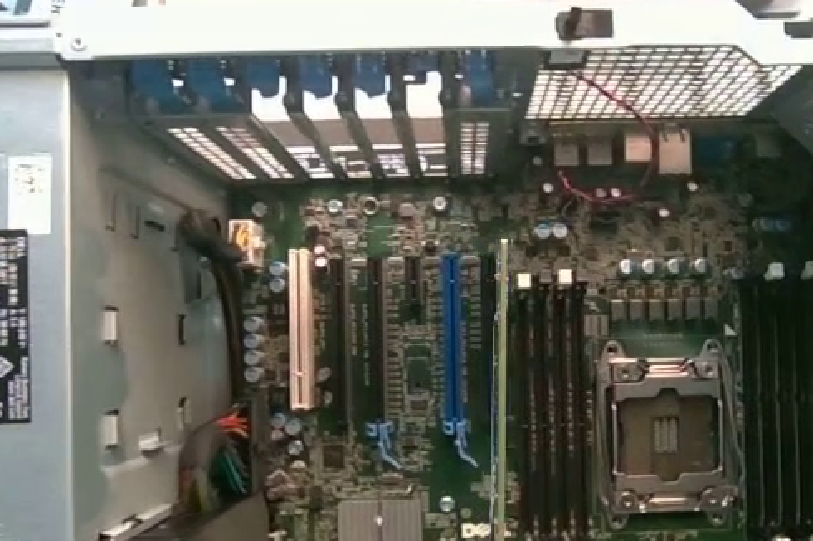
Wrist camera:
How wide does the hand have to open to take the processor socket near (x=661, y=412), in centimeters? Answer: My estimate is 7.2 cm.
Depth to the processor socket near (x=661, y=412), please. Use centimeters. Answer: The depth is 35.9 cm.
